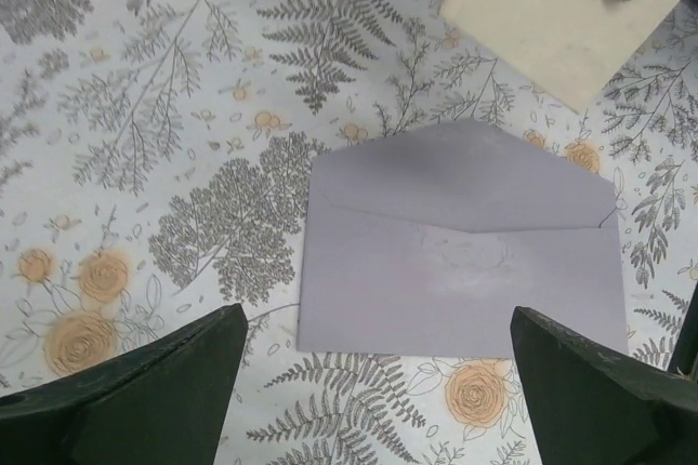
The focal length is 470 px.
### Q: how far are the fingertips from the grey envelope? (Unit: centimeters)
Around 18.0 centimeters, I'd say.

